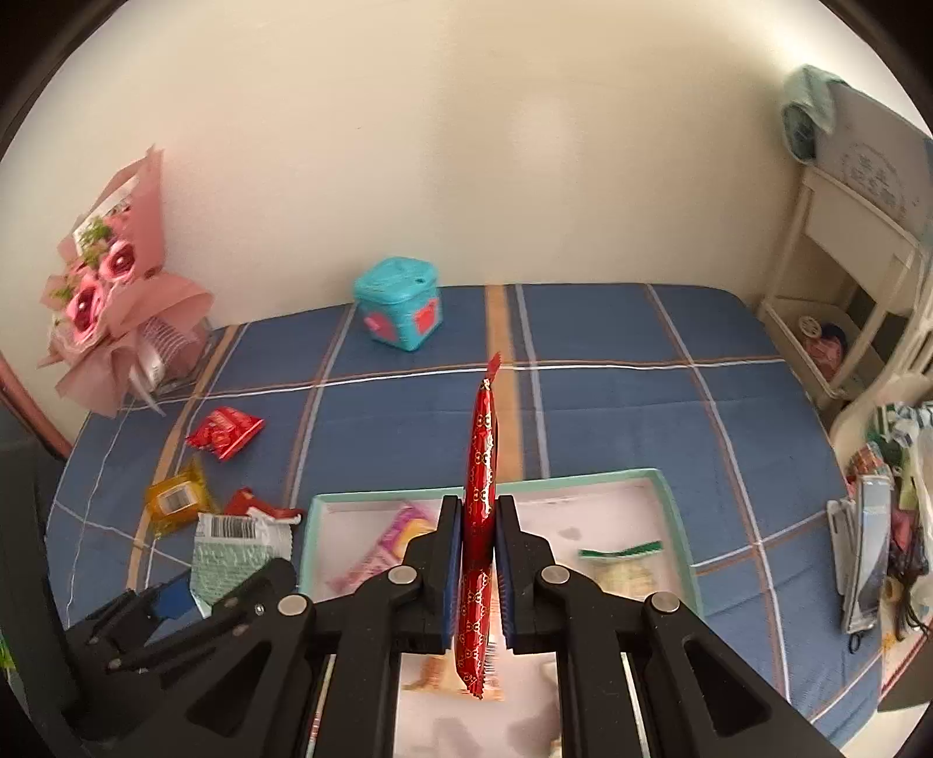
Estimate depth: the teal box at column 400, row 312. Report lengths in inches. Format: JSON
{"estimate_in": 14.5}
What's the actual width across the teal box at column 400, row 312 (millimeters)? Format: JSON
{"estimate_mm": 98}
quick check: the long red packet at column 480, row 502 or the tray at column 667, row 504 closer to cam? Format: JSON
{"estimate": "long red packet"}
